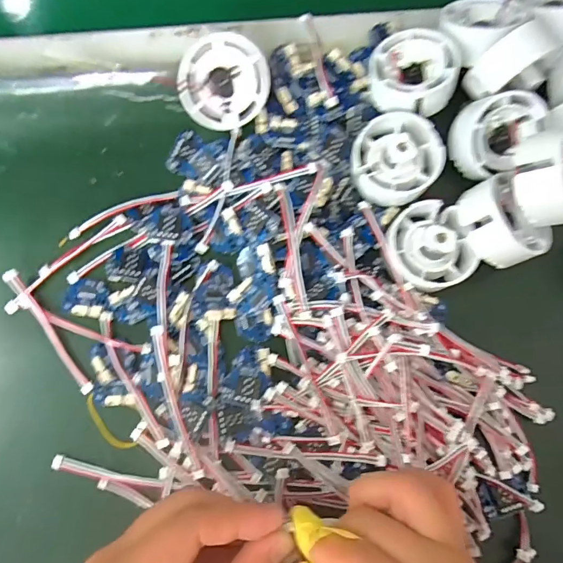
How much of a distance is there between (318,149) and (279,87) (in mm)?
61

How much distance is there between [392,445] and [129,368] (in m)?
0.159

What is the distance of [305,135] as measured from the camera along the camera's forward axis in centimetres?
29.2

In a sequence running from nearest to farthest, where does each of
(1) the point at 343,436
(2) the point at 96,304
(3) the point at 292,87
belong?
(1) the point at 343,436
(2) the point at 96,304
(3) the point at 292,87

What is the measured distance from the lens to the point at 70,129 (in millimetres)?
296

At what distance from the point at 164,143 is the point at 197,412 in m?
0.180

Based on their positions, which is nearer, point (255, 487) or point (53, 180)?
point (255, 487)

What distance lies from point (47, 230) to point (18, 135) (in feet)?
0.237

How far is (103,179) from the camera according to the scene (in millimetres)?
292

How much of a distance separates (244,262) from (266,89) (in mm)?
113

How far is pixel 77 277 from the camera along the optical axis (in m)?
0.273

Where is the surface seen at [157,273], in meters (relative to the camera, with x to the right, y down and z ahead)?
(-0.078, -0.005, 0.268)

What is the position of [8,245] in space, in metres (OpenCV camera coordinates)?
(-0.181, -0.024, 0.282)

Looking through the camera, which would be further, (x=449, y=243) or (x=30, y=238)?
(x=30, y=238)

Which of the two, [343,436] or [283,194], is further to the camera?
[283,194]

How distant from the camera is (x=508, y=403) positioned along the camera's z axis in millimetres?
260

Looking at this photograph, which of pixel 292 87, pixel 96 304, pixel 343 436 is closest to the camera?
pixel 343 436

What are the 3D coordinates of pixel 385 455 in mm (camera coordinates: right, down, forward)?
(58, 97, 240)

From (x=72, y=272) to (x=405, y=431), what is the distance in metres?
0.223

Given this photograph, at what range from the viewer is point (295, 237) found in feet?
0.872

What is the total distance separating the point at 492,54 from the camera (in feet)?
0.907

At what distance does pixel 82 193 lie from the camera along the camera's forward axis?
0.291 metres

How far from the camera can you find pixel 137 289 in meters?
0.265
